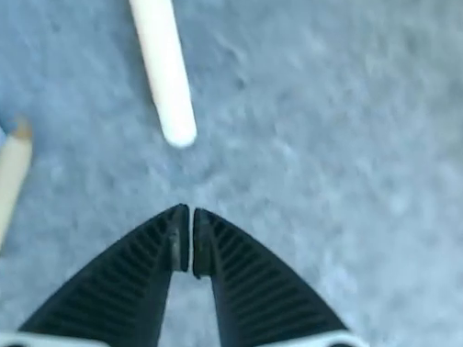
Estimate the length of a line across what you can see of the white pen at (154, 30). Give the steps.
Actual span: about 1.2 cm
Opposite edges: (137, 34), (176, 25)
Span in pixels = sqrt((176 - 137)^2 + (34 - 25)^2) = 40 px
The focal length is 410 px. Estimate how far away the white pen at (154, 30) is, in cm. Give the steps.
Distance = focal length * actual span / span in pixels = 410 * 1.2 / 40 = 12.3 cm
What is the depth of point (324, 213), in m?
0.159
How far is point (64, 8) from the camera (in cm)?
13.4
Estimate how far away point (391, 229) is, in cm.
16.1
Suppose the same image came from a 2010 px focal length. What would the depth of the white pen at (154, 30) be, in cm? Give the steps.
Distance = focal length * actual span / span in pixels = 2010 * 1.2 / 40 = 60.3 cm
